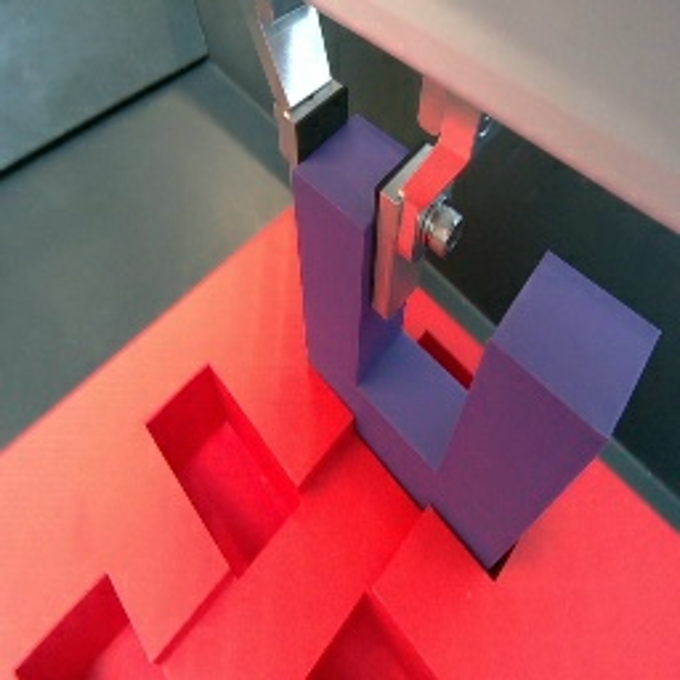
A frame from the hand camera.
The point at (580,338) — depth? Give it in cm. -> Around 10 centimetres.
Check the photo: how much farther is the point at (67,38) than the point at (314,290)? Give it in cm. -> Around 18 centimetres, I think.
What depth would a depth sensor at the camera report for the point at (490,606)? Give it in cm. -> 15 centimetres from the camera.
